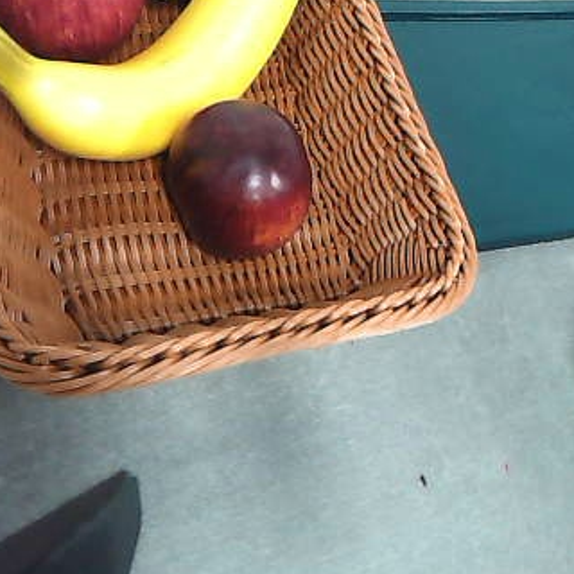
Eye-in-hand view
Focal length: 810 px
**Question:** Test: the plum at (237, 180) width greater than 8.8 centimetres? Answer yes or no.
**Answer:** No

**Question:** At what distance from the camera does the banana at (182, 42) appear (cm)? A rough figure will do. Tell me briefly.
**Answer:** The depth is 35 centimetres.

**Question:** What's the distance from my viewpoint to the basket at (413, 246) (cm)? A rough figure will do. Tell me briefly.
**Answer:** 36 centimetres or so.

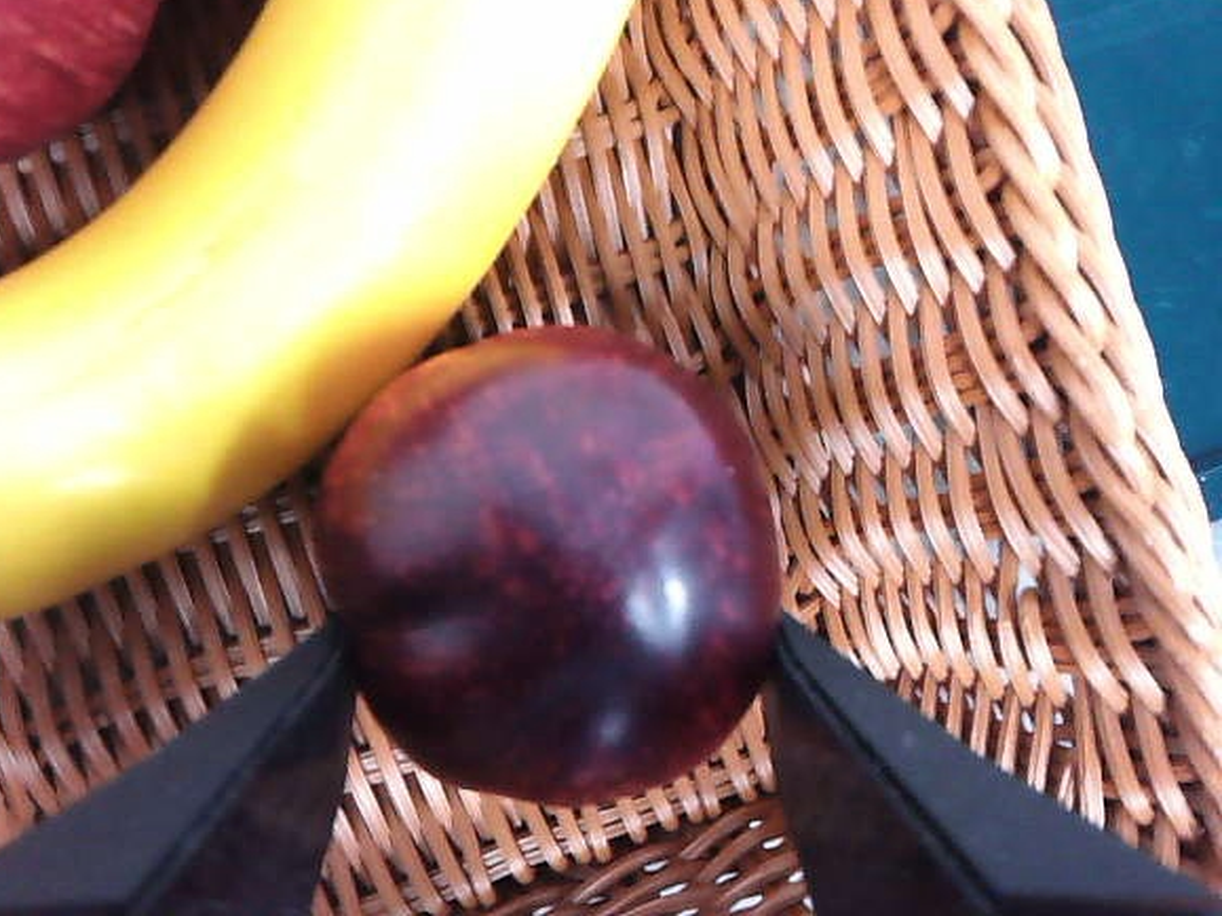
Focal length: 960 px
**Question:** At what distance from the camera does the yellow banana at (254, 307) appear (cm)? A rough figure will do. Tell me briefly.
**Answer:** The depth is 11 centimetres.

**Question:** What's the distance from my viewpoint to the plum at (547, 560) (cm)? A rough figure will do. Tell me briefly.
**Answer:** 10 centimetres or so.

